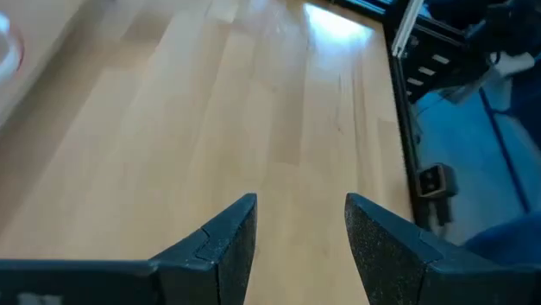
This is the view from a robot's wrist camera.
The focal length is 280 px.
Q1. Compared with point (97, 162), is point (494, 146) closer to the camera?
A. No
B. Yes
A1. A

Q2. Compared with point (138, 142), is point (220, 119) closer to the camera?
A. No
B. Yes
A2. A

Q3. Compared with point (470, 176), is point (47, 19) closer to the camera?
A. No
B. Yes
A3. B

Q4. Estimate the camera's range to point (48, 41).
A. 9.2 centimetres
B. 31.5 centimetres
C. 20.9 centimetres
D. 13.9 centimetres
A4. B

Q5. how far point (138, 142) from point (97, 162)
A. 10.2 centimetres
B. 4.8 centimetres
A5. B

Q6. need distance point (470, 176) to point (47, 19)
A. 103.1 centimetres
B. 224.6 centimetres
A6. B

